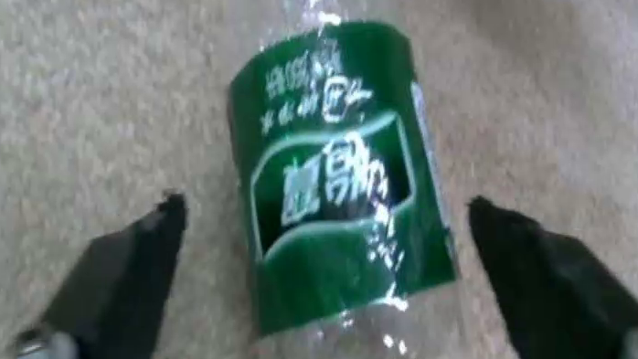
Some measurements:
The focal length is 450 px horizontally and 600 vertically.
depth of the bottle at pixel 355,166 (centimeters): 11
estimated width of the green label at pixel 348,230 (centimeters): 5
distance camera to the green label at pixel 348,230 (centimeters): 11
